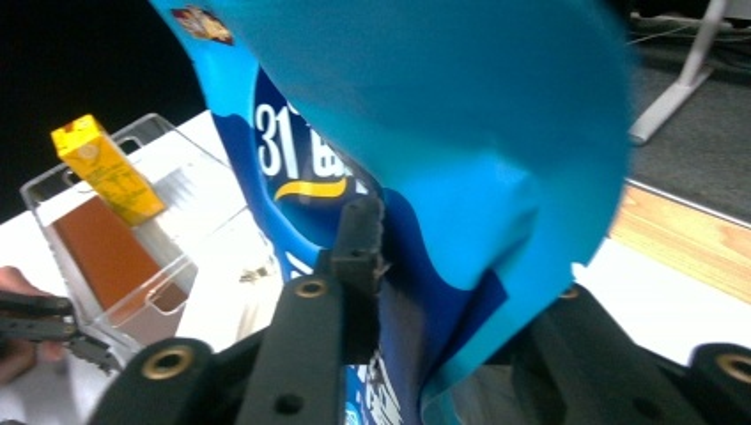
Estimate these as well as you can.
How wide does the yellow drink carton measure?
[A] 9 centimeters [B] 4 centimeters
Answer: [B] 4 centimeters
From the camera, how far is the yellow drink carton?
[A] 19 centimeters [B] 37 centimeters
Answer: [B] 37 centimeters
